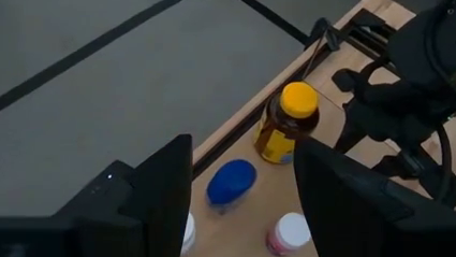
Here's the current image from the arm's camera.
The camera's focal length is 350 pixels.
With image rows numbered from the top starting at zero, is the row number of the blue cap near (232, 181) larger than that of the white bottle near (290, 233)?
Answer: no
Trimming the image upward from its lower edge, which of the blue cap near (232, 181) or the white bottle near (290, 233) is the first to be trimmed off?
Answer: the white bottle
